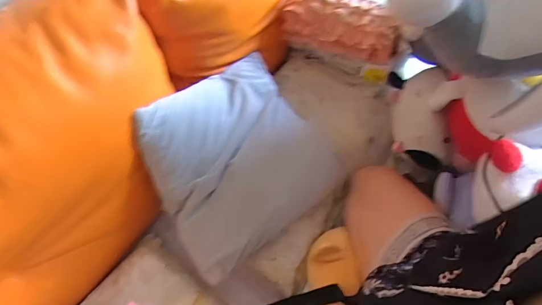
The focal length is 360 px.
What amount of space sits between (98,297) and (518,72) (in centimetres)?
81.9

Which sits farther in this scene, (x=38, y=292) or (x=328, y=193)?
(x=328, y=193)

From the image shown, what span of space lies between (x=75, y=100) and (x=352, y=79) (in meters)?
0.65

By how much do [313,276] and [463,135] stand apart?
411 millimetres

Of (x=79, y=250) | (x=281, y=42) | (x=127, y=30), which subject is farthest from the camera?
(x=281, y=42)

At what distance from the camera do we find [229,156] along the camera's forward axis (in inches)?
27.22

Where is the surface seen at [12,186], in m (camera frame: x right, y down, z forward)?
(-0.364, 0.049, 0.503)

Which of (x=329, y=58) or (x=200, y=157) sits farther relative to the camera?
(x=329, y=58)

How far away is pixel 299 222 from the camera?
756 millimetres

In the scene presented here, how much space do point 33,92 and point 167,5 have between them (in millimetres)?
272

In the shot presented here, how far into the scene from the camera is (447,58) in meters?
0.53

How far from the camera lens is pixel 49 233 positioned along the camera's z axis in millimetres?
579

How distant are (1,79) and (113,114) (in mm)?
153

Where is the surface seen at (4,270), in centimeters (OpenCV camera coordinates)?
(-40.8, 18.0, 54.6)

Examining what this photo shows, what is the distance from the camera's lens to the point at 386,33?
78.2 cm

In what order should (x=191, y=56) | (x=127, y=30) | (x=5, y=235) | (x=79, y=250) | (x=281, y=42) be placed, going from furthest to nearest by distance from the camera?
1. (x=281, y=42)
2. (x=191, y=56)
3. (x=79, y=250)
4. (x=127, y=30)
5. (x=5, y=235)

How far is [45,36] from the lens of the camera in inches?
20.54

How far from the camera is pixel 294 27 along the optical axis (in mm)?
872

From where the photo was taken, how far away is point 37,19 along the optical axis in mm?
528

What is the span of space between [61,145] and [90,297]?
32.7cm

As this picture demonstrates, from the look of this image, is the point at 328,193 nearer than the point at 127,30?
No

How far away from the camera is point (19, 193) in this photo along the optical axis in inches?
20.08

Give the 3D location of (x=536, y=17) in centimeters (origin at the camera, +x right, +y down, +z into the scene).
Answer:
(35.2, -18.0, 47.5)
